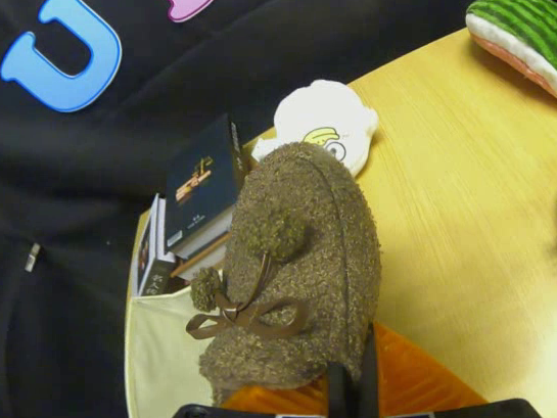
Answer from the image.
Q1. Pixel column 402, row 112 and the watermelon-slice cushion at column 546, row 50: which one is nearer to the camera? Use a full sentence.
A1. Between pixel column 402, row 112 and the watermelon-slice cushion at column 546, row 50, the lens is nearest to the watermelon-slice cushion at column 546, row 50.

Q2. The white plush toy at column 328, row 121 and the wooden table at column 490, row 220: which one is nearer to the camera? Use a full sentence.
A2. Between the white plush toy at column 328, row 121 and the wooden table at column 490, row 220, the lens is nearest to the wooden table.

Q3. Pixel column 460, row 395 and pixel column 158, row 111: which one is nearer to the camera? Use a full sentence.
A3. Between pixel column 460, row 395 and pixel column 158, row 111, the lens is nearest to pixel column 460, row 395.

